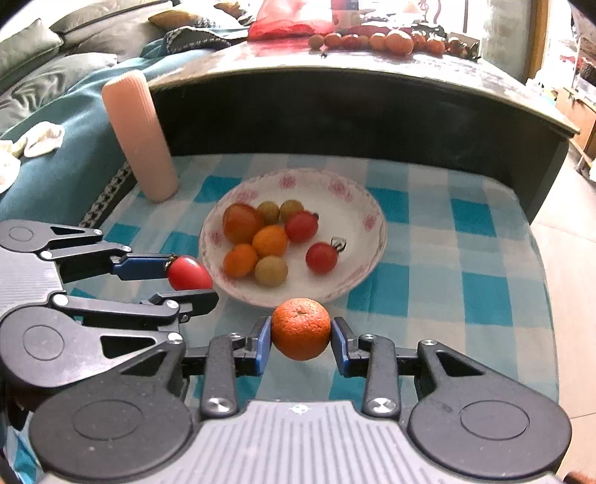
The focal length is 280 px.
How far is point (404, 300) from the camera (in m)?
0.240
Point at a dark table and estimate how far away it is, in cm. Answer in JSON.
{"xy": [353, 111], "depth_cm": 30.6}
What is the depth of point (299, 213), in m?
0.273
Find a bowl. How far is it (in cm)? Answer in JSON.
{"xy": [357, 208], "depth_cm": 28.9}
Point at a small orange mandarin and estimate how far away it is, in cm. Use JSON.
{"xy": [301, 328], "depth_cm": 13.1}
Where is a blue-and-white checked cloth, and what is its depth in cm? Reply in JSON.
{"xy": [476, 298], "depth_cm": 22.8}
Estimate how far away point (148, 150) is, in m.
0.296
